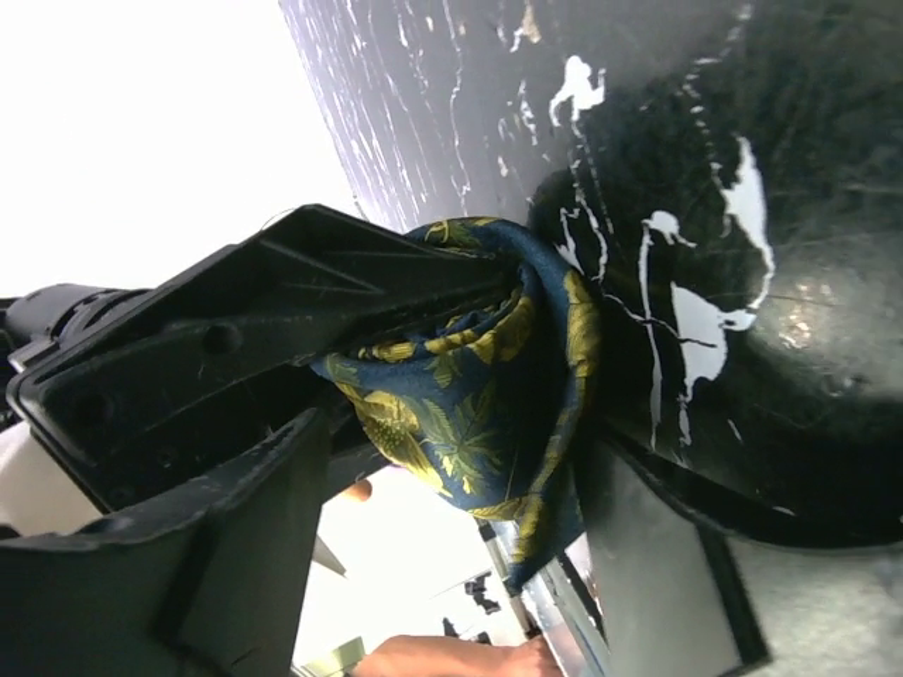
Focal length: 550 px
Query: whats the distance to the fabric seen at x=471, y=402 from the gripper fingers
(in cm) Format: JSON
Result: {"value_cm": 2.5}
